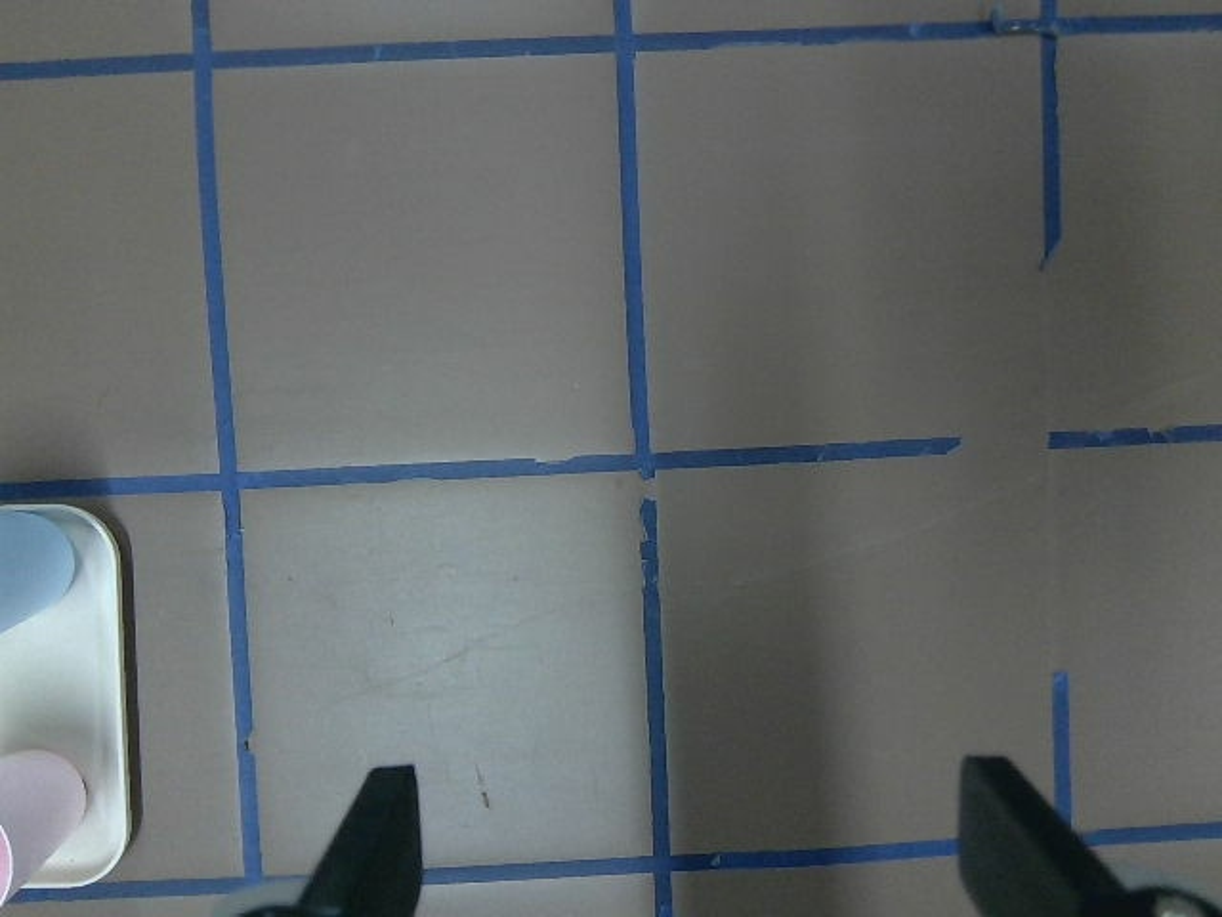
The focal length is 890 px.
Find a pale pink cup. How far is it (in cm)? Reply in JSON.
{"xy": [29, 803], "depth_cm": 46.0}
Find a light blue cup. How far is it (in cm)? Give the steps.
Pixel: (29, 570)
Opposite edges: (39, 514), (39, 612)
Span in the image = 612 - 514 = 98 px
Real span ≈ 5.4 cm
Depth = focal length × real span / span in the image = 890 × 5.4 / 98 = 49.0 cm
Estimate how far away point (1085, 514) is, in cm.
52.2
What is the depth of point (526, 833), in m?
0.523
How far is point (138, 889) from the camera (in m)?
0.520
